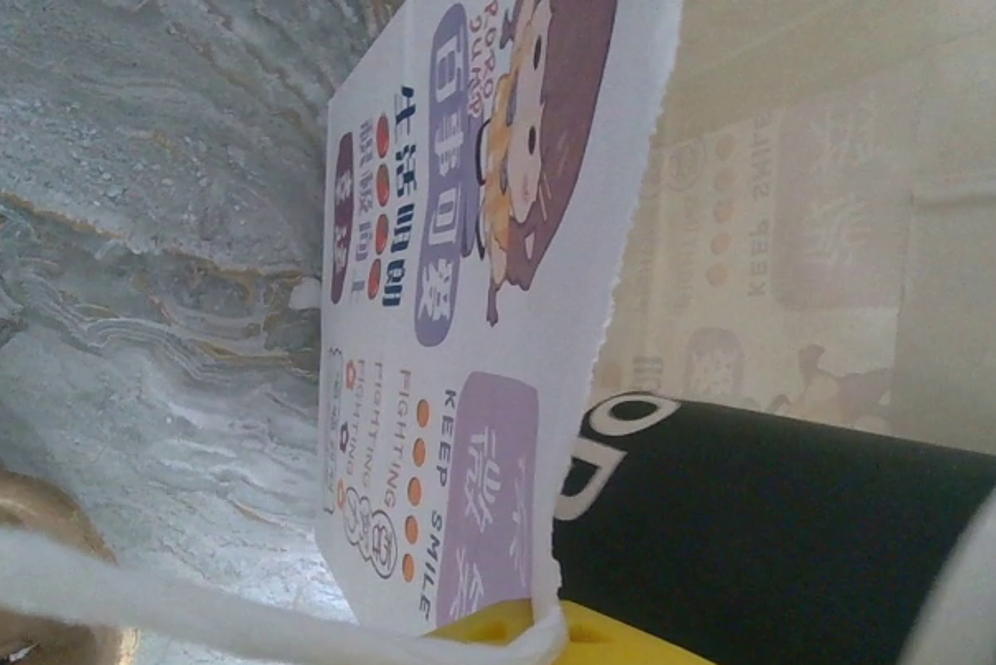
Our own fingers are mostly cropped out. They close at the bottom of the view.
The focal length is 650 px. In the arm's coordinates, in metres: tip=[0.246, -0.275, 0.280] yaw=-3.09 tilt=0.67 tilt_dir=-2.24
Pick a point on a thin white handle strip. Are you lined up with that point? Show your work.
Thin white handle strip: at (963, 644)
Where the gripper would land if lowered vertically: (297, 484)
Gap right in the picture ≈ 0.043 m
Gap up in the picture ≈ 0.003 m
Picture right, in the arm's axes = (cos(yaw), sin(yaw)) = (cos(-3.09), sin(-3.09)) = (-0.999, -0.052)
Picture up, in the arm's axes = (-sin(yaw), cos(yaw)) = (0.052, -0.999)
Move = gap right · picture right + gap up · picture up = 0.043 · (-0.999, -0.052) + 0.003 · (0.052, -0.999) = (-0.043, -0.005) m
Target = tip + move = (0.246, -0.275) + (-0.043, -0.005) = (0.203, -0.280) m
Distance to move = √((-0.043)² + (-0.005)²) = 0.043 m
Lined up (within 0.02 m)? 0.043 ≥ 0.02, so no
